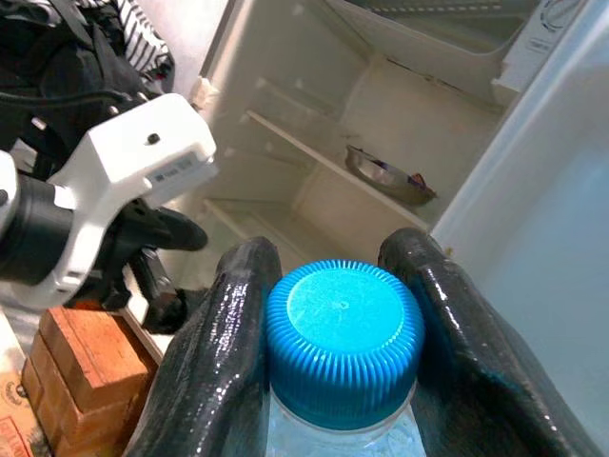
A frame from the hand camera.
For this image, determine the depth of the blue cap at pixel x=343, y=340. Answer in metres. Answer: about 0.065 m
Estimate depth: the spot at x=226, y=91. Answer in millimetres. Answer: about 614 mm
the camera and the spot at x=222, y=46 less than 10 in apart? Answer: no
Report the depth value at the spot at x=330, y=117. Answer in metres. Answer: about 0.814 m
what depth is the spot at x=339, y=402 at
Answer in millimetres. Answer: about 64 mm
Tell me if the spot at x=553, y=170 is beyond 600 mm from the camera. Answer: no
